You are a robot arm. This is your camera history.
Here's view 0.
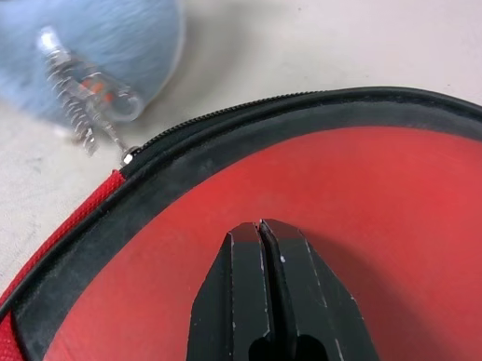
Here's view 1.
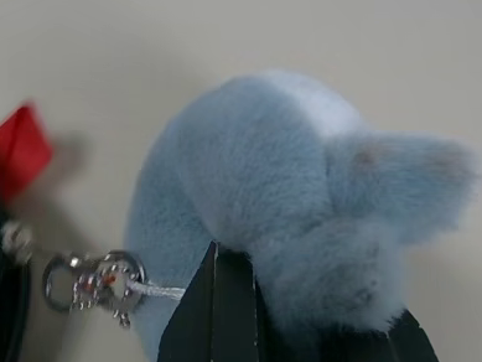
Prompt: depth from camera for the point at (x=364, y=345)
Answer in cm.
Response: 6.2cm

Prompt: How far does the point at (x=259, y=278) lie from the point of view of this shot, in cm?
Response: 7.1cm

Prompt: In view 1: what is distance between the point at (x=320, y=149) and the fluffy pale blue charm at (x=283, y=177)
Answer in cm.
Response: 0.8cm

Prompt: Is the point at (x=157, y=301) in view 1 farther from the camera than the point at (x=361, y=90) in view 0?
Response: no

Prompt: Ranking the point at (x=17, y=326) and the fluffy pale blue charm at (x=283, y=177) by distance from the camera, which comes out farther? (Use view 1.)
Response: the point at (x=17, y=326)

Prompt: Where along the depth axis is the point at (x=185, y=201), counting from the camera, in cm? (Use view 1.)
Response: 9.7cm

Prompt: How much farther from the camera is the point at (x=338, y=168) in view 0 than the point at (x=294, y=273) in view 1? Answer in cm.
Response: 5.2cm

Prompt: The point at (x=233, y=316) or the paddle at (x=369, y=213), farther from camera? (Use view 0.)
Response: the paddle at (x=369, y=213)

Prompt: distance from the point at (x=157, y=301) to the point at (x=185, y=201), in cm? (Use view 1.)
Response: 2.4cm

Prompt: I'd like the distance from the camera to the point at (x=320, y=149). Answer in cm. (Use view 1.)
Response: 7.7cm

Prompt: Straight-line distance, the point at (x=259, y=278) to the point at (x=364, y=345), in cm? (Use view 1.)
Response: 1.7cm

